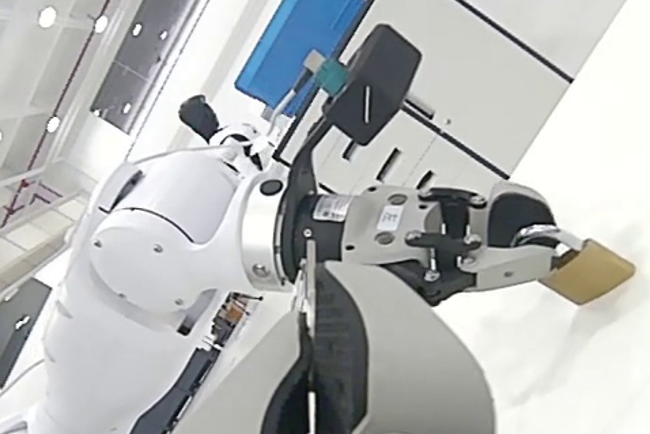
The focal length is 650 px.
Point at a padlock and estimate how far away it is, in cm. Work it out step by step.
Position in the image: (593, 268)
Endpoints: (564, 297), (614, 253)
Size in pixels = √((614 − 564)² + (297 − 253)²) = 67 px
Actual size ≈ 3.7 cm
Distance from the camera = focal length × actual size ÷ size in pixels = 650 × 3.7 ÷ 67 = 35.9 cm
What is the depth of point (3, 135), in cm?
583.7
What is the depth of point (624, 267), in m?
0.357
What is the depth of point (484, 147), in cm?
187.7
